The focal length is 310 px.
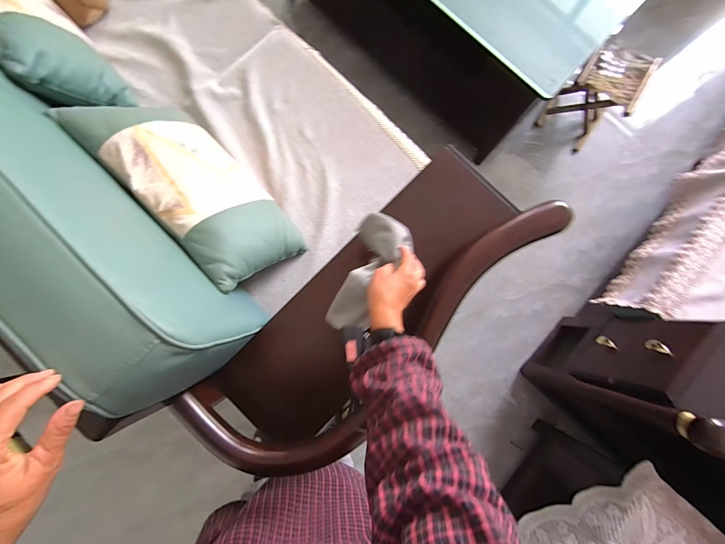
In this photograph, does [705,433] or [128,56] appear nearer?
[705,433]

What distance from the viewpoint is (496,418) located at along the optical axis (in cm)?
124.4

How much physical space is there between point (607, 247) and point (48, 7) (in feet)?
6.487

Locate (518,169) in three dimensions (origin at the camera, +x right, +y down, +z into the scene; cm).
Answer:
(66.6, -43.5, 134.1)

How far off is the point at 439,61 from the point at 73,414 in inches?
57.96

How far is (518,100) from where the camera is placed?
3.386ft

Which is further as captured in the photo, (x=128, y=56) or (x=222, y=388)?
(x=128, y=56)

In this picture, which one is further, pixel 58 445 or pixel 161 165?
pixel 161 165

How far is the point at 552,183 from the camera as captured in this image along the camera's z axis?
1.430 m

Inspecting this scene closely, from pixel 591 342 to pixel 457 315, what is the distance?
435 mm

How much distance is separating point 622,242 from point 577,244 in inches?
7.42

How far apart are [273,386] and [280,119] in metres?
0.742

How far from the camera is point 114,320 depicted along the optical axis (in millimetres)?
347

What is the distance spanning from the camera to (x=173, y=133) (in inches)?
28.30

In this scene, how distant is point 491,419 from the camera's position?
1.229m

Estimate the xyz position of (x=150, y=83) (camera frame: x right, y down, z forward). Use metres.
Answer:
(-0.612, -0.542, 0.905)

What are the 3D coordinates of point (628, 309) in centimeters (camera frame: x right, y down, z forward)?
(84.8, 11.9, 100.4)

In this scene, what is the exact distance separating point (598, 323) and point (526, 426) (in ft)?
1.586

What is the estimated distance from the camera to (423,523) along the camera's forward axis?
10.39 inches

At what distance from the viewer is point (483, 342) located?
4.070ft

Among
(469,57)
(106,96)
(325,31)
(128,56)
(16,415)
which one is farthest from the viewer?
(325,31)

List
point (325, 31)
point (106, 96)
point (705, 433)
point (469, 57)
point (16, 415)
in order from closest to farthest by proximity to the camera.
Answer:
point (16, 415) < point (705, 433) < point (106, 96) < point (469, 57) < point (325, 31)

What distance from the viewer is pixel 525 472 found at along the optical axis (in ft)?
3.849
